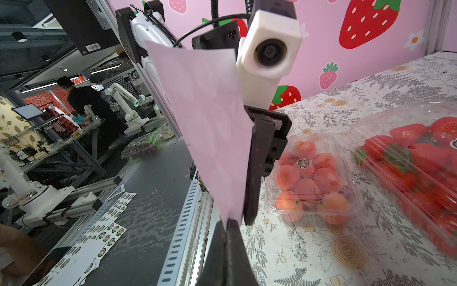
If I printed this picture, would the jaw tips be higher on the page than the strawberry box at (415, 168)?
no

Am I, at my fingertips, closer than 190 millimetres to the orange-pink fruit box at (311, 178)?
no

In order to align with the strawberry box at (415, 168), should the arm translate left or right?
right

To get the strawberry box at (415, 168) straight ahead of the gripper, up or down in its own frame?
down

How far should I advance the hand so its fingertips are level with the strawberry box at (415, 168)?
0.121 metres

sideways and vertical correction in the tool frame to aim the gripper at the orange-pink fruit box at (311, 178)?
0.152 metres right, then 0.096 metres down

